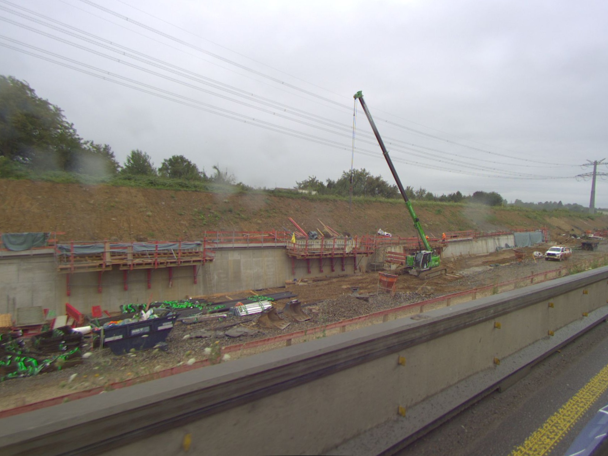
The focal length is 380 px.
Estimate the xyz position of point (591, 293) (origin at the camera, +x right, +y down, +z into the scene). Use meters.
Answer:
(4.25, 0.93, 5.52)

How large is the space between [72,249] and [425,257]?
30904 millimetres

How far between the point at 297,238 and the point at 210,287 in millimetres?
12729

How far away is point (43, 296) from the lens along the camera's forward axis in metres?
26.5

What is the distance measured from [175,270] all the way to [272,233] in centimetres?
1249

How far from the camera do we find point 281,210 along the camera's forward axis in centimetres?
4815

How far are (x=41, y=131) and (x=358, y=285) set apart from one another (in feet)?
133

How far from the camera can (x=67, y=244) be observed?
27145 millimetres

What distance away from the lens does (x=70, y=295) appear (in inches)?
1078

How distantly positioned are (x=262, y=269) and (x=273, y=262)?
1.49 metres

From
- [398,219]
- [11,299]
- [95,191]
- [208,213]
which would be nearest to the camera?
[11,299]

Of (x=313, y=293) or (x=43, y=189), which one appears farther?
(x=43, y=189)

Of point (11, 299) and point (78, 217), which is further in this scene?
point (78, 217)

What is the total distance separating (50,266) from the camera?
26.9 m

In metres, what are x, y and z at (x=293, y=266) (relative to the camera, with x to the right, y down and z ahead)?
(-1.02, 3.88, 39.25)

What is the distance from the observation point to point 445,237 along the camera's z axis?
5734 centimetres

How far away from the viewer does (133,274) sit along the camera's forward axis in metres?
30.1

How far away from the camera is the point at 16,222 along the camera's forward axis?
29943mm

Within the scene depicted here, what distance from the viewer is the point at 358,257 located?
45857mm

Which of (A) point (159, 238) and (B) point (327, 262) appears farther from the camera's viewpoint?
(B) point (327, 262)

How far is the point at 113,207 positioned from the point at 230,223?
11.3 metres

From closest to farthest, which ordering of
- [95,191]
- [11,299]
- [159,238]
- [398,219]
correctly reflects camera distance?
[11,299] < [159,238] < [95,191] < [398,219]

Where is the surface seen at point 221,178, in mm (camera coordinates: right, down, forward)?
(-12129, -6971, 55733)
